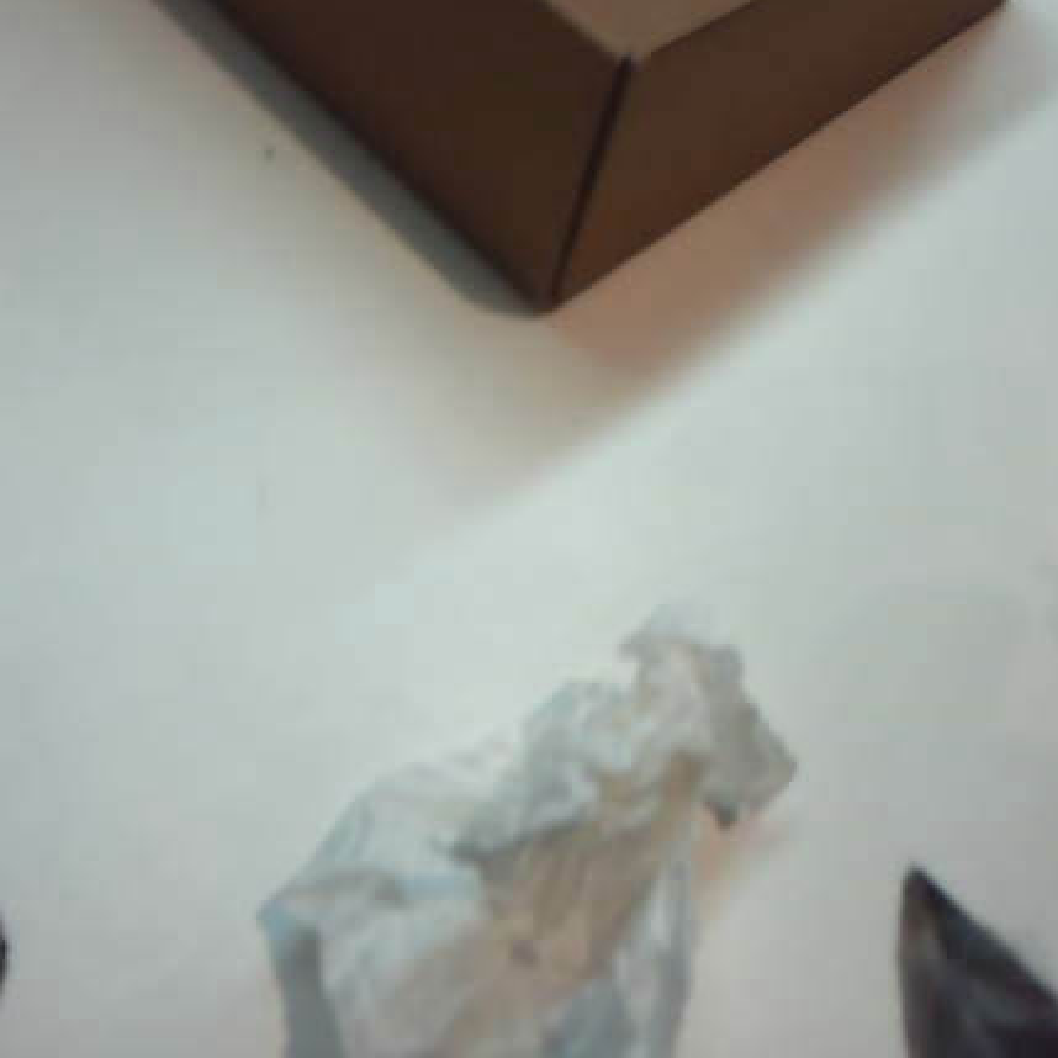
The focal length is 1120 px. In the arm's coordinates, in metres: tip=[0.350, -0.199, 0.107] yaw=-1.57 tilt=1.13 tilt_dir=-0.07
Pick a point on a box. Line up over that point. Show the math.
Box: pixel (573, 53)
Going straight down, the gripper lands at: (401, 1031)
Gap right in the picture ~ 0.011 m
Gap up in the picture ~ 0.138 m
Picture right, in the arm's axes = (cos(yaw), sin(yaw)) = (cos(-1.57), sin(-1.57)) = (0.001, -1.000)
Picture up, in the arm's axes = (-sin(yaw), cos(yaw)) = (1.000, 0.001)
Move = gap right * picture right + gap up * picture up = 0.011 * (0.001, -1.000) + 0.138 * (1.000, 0.001) = (0.138, -0.011) m
Goal = tip + move = (0.350, -0.199) + (0.138, -0.011) = (0.488, -0.210) m
Distance to move = sqrt(0.138**2 + (-0.011)**2) = 0.138 m
Lined up already (within 0.02 m)? 0.138 >= 0.02, so no
